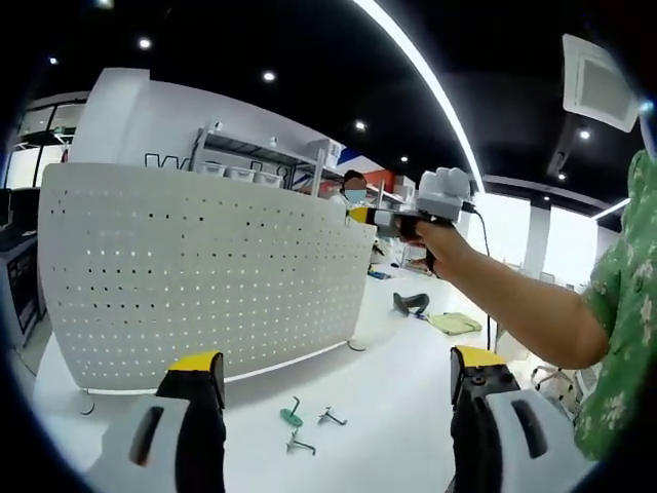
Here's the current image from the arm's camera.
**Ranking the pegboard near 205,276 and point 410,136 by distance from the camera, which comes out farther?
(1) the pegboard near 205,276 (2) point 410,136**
(2)

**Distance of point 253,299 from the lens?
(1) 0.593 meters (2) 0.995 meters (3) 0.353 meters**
(3)

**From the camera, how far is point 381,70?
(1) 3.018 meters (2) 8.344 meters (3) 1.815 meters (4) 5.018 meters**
(3)

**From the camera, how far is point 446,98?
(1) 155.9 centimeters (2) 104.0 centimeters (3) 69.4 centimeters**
(1)

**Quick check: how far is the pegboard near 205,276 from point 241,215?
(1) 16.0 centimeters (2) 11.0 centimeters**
(2)

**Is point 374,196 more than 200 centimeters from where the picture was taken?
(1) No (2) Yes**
(2)

